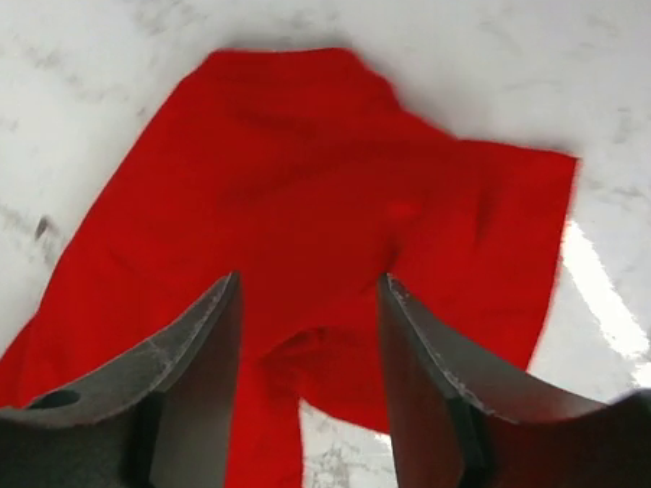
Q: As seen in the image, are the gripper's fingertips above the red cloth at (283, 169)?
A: No.
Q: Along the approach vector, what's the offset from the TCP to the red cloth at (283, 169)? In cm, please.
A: 11.6cm along the approach axis.
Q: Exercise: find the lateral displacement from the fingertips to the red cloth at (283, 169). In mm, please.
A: Approximately 13mm to the left.
